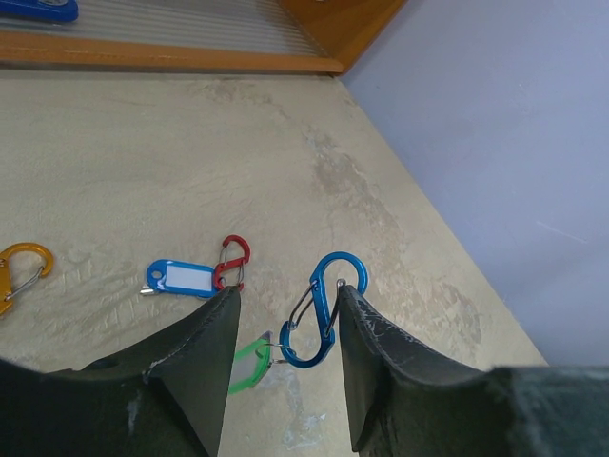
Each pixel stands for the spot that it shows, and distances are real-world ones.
Q1. For the log: distance between the spot at x=386, y=399 and the spot at x=280, y=190?
A1. In the real scene, the spot at x=386, y=399 and the spot at x=280, y=190 are separated by 28.8 centimeters, point to point.

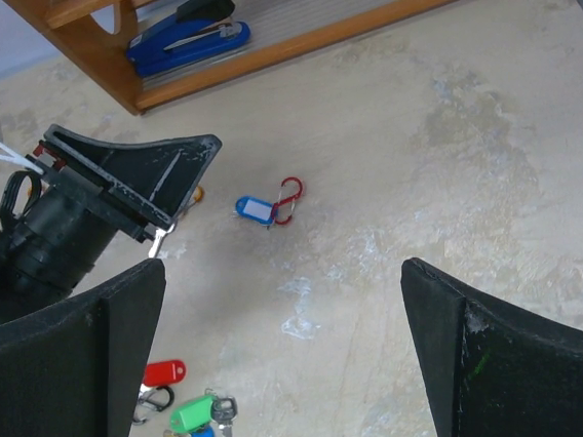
Q2. For the log: distance between the spot at x=466, y=147 and the spot at x=568, y=408?
A2. In the real scene, the spot at x=466, y=147 and the spot at x=568, y=408 are separated by 36.7 centimeters, point to point.

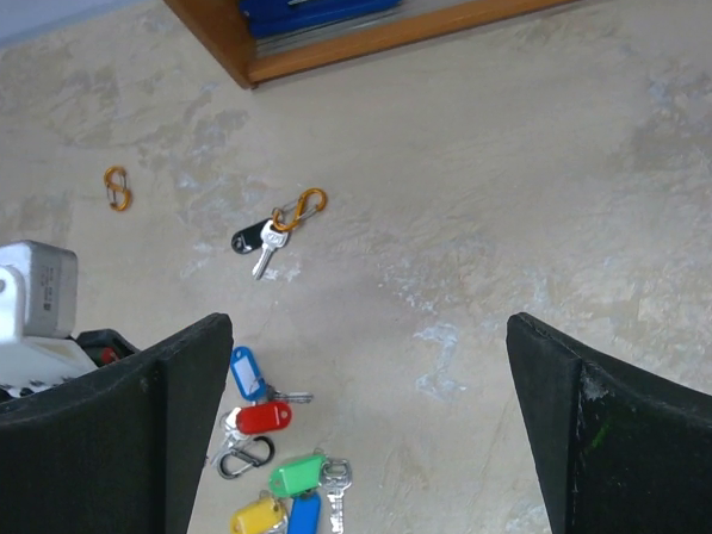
Q3. For the log: distance between the spot at x=519, y=352 and the spot at x=711, y=386?
A3. In the real scene, the spot at x=519, y=352 and the spot at x=711, y=386 are separated by 25.2 centimeters, point to point.

